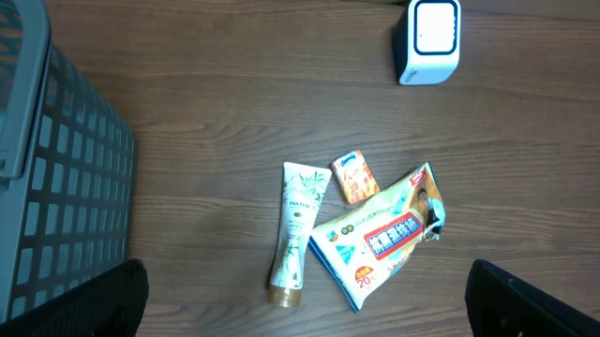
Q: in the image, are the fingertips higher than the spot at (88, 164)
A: No.
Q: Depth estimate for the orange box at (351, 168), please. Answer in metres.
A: About 0.483 meters from the camera.
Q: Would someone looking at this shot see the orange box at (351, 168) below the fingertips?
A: No.
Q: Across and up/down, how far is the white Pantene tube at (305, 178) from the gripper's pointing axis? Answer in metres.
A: Move the gripper 0.006 meters right and 0.152 meters down.
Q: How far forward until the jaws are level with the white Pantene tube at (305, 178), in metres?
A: 0.355 meters along the approach axis.
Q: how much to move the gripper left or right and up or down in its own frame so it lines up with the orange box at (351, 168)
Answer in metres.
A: To line the gripper up with the orange box at (351, 168) in its own frame, it should move 0.079 meters right and 0.140 meters down.
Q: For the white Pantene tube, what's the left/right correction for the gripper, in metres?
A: About 0.006 meters right.
